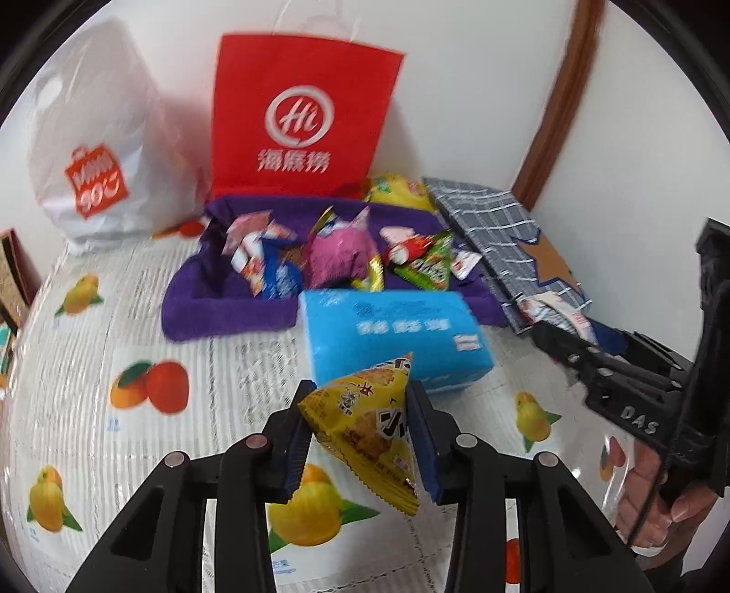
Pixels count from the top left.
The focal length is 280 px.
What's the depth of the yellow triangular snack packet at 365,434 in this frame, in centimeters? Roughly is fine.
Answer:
10 cm
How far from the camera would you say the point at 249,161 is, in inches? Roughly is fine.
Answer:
12 in
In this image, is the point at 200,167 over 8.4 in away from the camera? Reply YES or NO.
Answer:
YES
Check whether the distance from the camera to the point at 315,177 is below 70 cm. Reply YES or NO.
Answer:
YES
